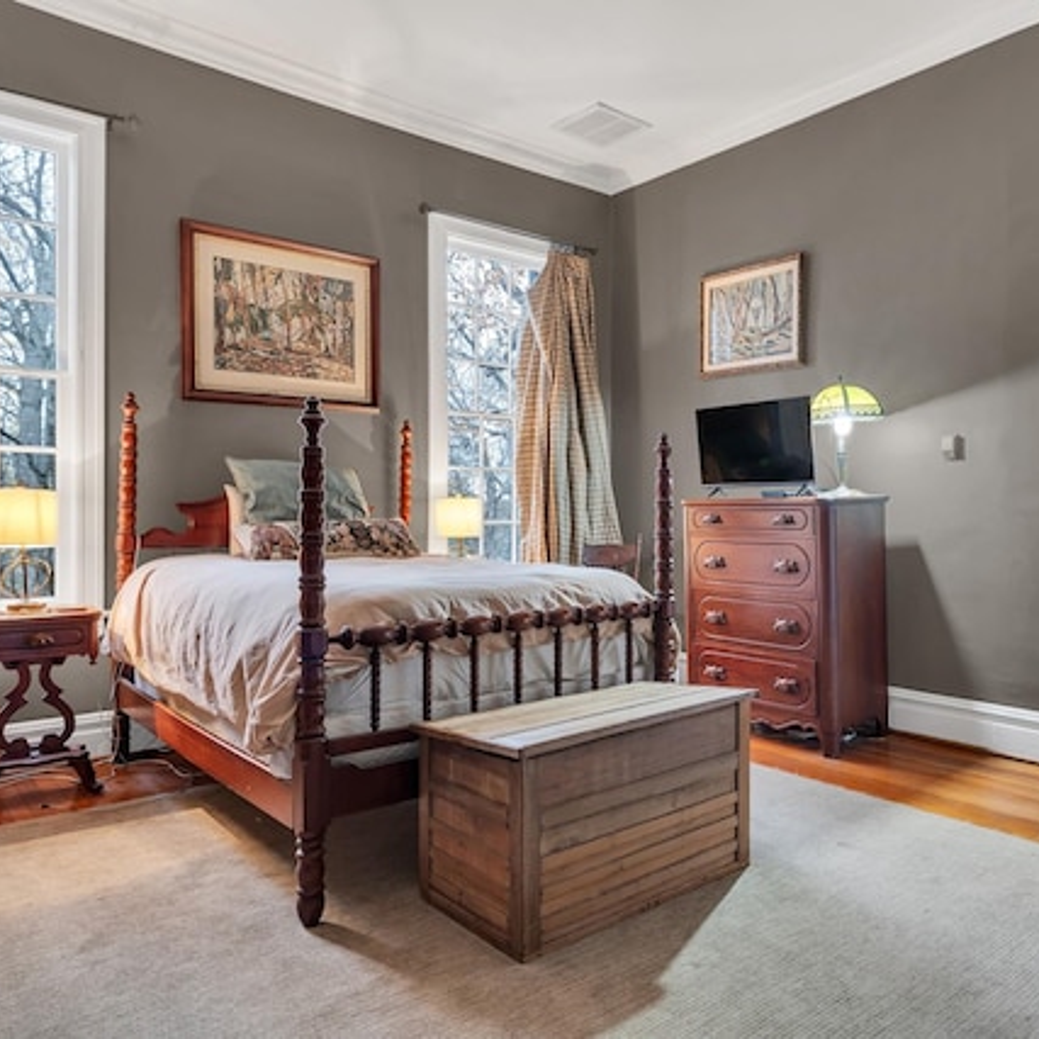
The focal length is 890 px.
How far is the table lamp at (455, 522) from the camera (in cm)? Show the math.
Endpoints: (461, 495), (461, 556)
True size ≈ 32.6 cm
Size in the image = 556 − 495 = 61 px
Distance from the camera = focal length × true size / size in the image = 890 × 32.6 / 61 = 475.6 cm
